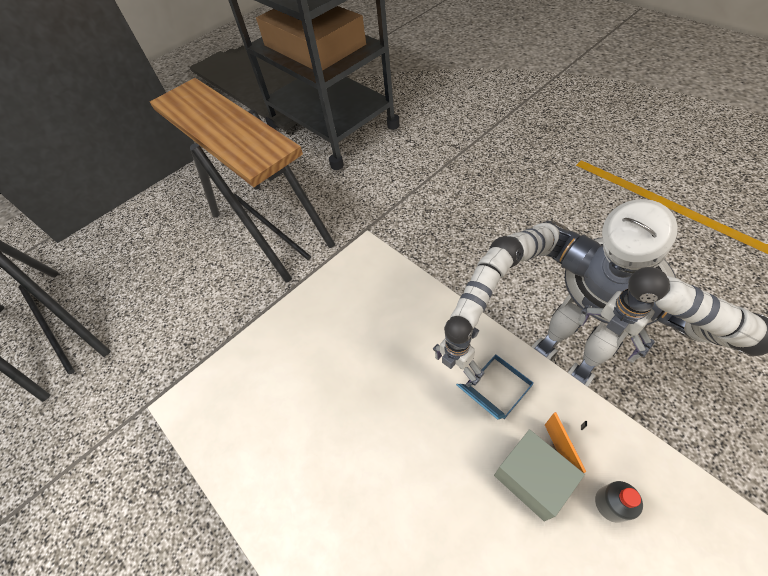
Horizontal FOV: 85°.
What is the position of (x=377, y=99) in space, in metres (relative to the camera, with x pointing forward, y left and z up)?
(3.145, 0.049, 1.408)

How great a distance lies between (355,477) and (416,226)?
1.847 m

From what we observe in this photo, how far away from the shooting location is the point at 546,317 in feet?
7.549

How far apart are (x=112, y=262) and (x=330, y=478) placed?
2.448 m

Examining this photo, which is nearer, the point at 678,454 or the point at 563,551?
the point at 563,551

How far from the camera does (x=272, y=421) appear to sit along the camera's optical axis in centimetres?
130.5

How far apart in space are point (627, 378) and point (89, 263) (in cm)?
334.1

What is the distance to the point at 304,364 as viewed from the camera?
1.402 metres

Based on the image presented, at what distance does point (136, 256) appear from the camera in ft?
9.327

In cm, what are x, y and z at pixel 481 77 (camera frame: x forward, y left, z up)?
(363.1, -84.1, 181.5)

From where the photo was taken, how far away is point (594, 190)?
2.783 m

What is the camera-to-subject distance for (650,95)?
10.754 feet

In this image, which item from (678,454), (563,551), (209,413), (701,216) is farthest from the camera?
(701,216)

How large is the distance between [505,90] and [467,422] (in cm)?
312.6

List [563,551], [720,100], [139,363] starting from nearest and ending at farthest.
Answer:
[563,551], [139,363], [720,100]

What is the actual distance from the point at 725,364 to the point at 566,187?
137.0cm

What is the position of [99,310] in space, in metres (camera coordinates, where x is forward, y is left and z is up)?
(2.618, 1.769, -0.140)

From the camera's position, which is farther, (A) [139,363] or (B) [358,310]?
(A) [139,363]

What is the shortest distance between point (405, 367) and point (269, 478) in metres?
0.517

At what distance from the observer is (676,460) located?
1140mm

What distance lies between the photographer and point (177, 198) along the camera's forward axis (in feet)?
10.272

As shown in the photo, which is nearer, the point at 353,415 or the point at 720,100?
the point at 353,415

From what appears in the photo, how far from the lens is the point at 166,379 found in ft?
7.578
